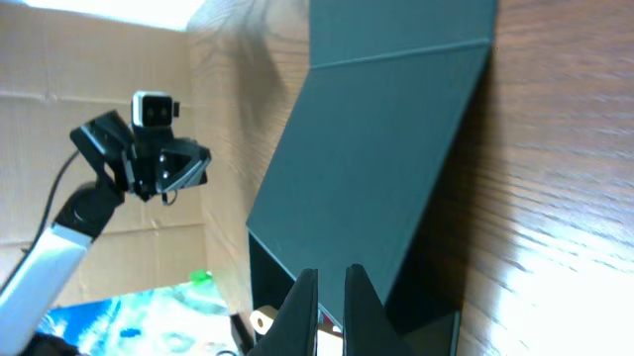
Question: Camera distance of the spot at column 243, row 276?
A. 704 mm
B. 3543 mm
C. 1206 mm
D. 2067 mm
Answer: A

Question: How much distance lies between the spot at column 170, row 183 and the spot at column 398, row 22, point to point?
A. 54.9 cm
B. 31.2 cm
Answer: B

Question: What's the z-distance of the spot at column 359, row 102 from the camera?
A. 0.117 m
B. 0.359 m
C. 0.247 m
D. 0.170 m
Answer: C

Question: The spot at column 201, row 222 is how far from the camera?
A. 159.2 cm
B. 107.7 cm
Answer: B

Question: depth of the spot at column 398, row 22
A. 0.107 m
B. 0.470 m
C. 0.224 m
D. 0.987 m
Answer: C

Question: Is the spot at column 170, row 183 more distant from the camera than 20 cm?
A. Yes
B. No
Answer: A

